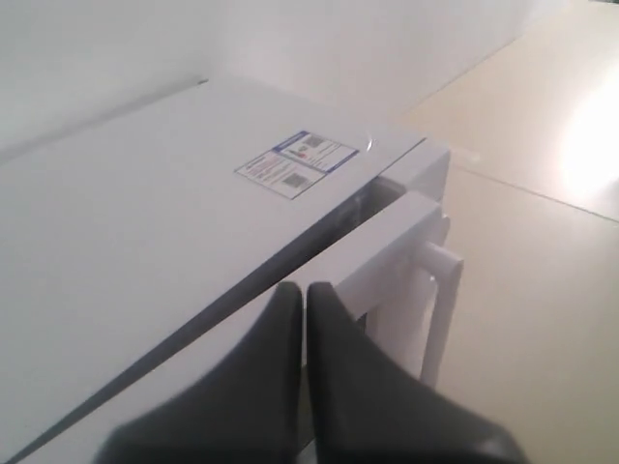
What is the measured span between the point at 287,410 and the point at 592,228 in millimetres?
765

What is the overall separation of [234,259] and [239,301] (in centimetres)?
2.8

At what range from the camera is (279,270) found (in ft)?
1.05

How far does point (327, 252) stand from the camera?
1.011 feet

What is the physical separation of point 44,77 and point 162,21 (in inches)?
5.11

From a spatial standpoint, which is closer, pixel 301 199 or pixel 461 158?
pixel 301 199

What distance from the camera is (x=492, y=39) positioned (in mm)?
1225

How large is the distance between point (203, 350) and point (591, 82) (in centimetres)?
118.0

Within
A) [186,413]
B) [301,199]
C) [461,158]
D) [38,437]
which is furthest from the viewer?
[461,158]

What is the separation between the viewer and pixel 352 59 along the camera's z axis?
77.2 centimetres

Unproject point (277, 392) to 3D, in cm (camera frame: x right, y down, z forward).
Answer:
(-0.4, 2.5, 6.7)

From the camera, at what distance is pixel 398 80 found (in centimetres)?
92.1

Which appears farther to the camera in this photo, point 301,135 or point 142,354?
point 301,135

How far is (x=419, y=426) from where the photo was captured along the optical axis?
55mm

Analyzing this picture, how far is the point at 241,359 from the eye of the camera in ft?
0.26

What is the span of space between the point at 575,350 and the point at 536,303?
73 mm

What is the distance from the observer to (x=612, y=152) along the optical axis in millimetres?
870

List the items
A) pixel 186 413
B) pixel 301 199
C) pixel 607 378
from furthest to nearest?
pixel 607 378
pixel 301 199
pixel 186 413

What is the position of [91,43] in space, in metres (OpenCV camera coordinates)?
(-0.198, -0.153, 0.440)

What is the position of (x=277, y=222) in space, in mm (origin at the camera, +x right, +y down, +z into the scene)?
(-22, 9, 335)

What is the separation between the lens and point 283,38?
24.80 inches

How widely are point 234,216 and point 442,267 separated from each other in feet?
0.50

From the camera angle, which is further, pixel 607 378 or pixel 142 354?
pixel 607 378
